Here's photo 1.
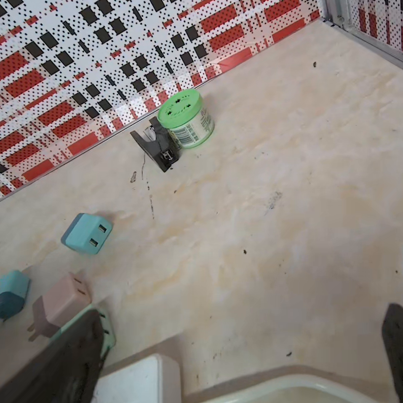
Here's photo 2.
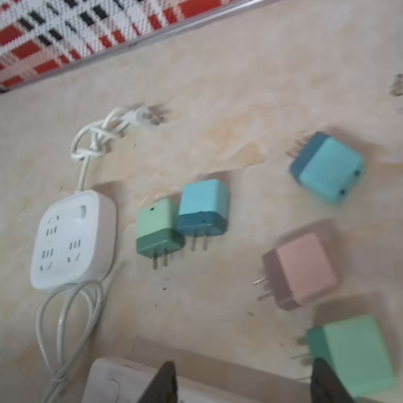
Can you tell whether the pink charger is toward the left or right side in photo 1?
left
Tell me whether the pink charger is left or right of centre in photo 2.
right
